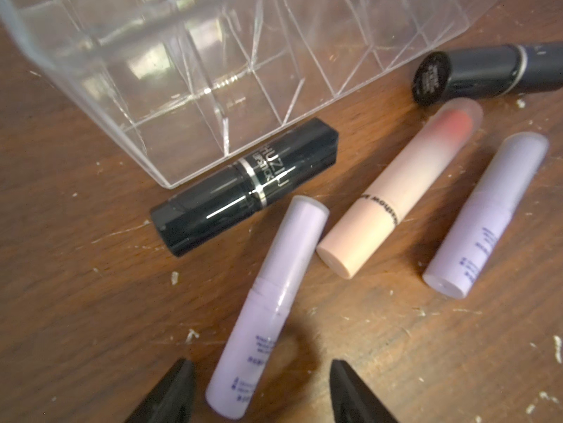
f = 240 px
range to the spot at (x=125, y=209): 96 mm.
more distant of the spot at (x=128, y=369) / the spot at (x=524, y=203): The spot at (x=524, y=203).
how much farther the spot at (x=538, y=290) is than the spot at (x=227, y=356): 53 mm.
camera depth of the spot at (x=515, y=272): 136 mm.
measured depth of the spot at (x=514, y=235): 139 mm.
